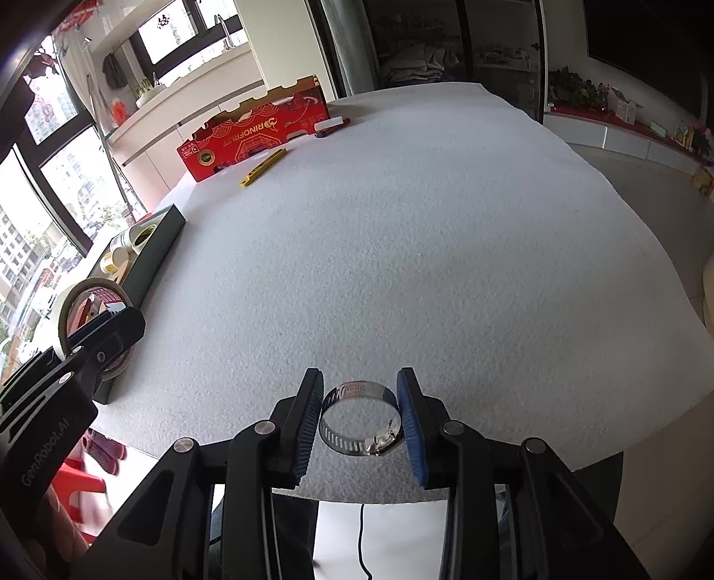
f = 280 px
the surface at (425, 151) z distance from camera: 294 mm
the slotted steel hose clamp at (359, 417) distance from viewpoint: 118 mm
the surface at (513, 220) depth from viewpoint: 201 mm
the surface at (400, 171) distance from lens: 275 mm
